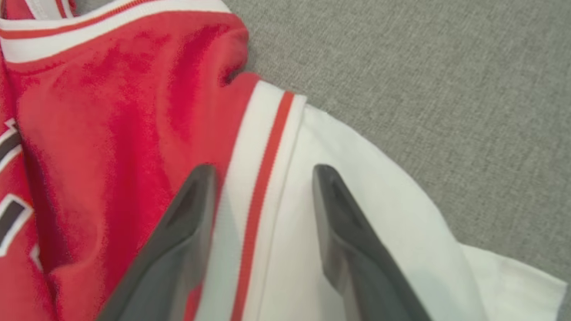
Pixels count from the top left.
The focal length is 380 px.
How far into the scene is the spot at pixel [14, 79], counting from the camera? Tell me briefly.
12.9 cm from the camera.
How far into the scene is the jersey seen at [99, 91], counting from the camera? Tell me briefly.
12.5 cm from the camera.
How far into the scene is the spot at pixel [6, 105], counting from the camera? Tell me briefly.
12.4 cm from the camera.
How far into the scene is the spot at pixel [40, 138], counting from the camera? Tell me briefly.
11.8 cm from the camera.
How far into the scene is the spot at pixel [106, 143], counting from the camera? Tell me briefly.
11.8 cm from the camera.
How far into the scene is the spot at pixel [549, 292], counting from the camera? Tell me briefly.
11.4 cm from the camera.
